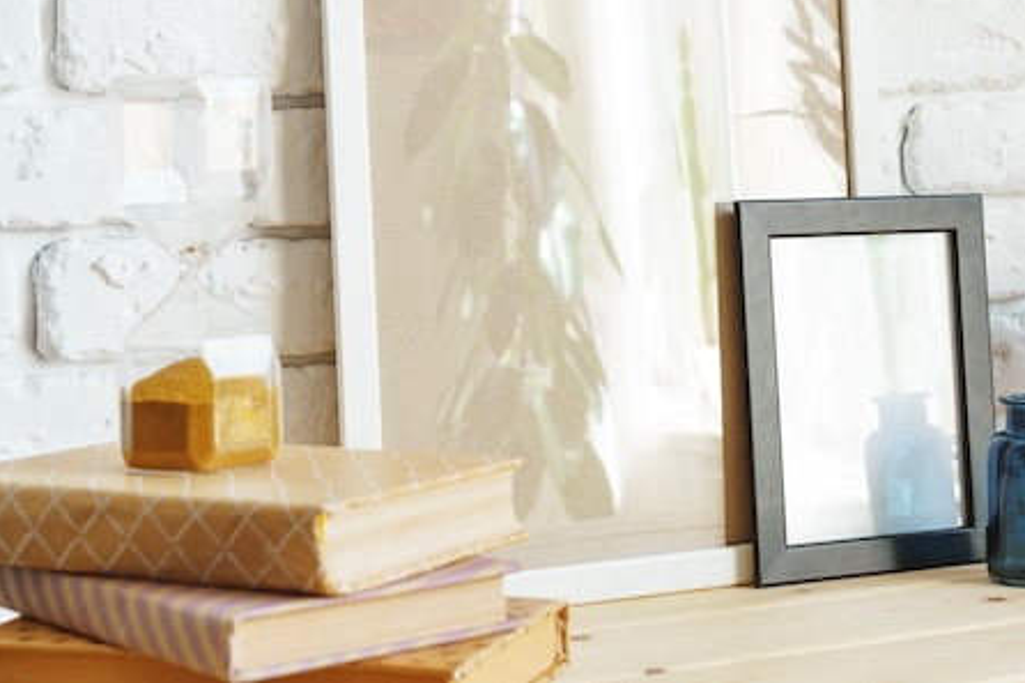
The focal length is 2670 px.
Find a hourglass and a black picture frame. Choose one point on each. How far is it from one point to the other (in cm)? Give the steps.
Hourglass: pixel (194, 325), depth ~ 131.6 cm
Black picture frame: pixel (830, 401), depth ~ 158.3 cm
Gap in the image plane ~ 33.2 cm
Depth gap = 158.3 - 131.6 = 26.7 cm
Distance = sqrt(gap in the image plane**2 + depth gap**2) = sqrt(33.2**2 + 26.7**2) = 42.6 cm
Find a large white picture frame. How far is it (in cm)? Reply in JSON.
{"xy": [568, 116], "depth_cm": 155.5}
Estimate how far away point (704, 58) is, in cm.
158.9
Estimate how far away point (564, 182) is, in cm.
155.1
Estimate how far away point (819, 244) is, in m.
1.591
